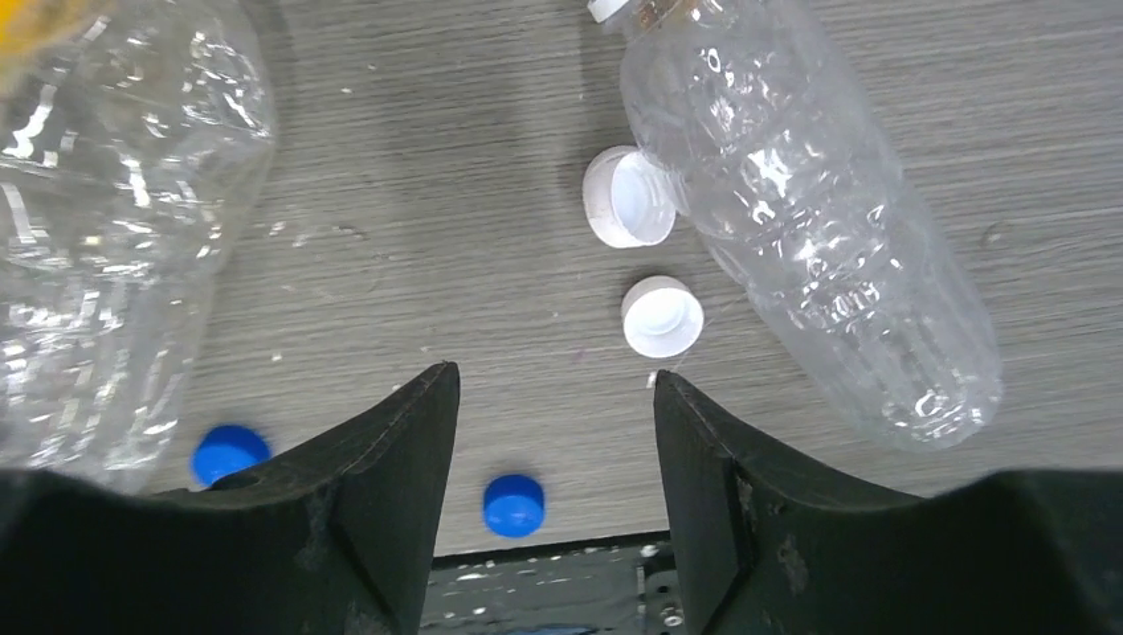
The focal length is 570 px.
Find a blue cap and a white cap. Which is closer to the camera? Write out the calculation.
Blue cap: pixel (513, 495), depth: about 26.6 cm
White cap: pixel (661, 310), depth: about 22.3 cm
Depths: 22.3 < 26.6
Answer: white cap
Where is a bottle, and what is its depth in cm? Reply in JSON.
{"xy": [758, 131], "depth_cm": 16.0}
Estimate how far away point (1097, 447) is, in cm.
29.5
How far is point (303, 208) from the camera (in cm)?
20.9
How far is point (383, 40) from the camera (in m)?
0.185
